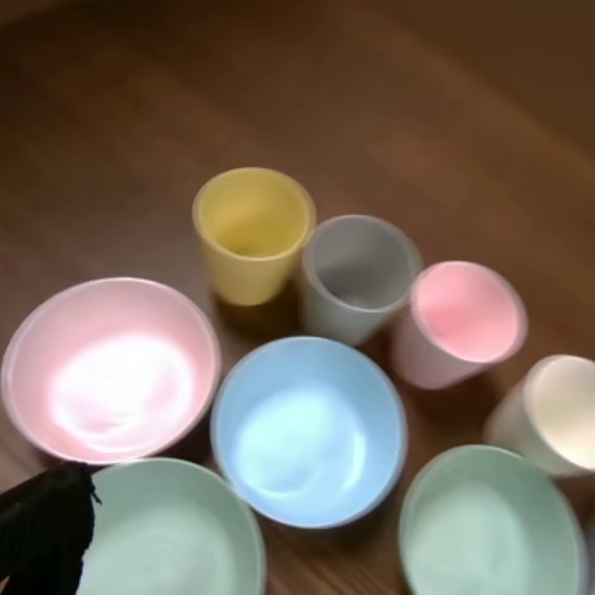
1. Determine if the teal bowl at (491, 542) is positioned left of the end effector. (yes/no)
no
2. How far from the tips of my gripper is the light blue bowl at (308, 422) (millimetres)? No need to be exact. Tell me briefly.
Something like 291 millimeters.
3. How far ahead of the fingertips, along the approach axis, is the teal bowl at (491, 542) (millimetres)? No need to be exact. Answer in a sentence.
That'd be 186 millimeters.
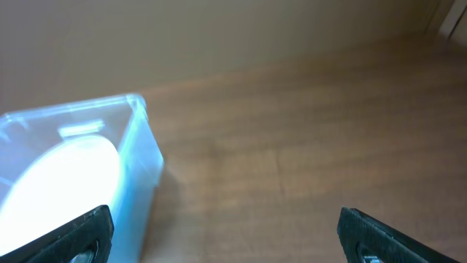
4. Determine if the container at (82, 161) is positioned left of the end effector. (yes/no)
yes
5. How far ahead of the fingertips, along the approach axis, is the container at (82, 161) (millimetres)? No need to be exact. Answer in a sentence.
That'd be 272 millimeters.
